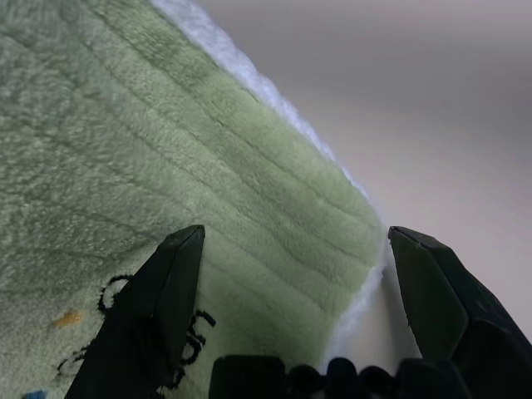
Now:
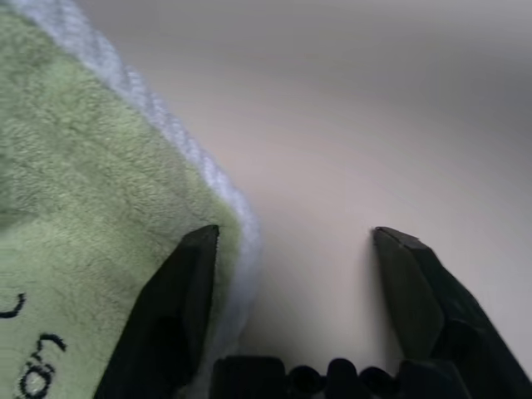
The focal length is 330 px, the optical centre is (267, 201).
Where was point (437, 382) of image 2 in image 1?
on the gripper
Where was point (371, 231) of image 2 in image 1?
moved
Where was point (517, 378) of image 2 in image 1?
on the gripper
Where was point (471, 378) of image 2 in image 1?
on the gripper
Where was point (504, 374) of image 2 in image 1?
on the gripper
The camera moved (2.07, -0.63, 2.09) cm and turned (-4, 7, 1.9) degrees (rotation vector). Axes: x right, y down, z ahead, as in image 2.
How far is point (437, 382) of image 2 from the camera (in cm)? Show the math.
Same point in image 1: it moves with the camera, so can't triangulate
Depth ≈ 7.8 cm
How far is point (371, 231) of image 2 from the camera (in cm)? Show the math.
Same point in image 1: it moved, so can't triangulate
Depth ≈ 13.3 cm
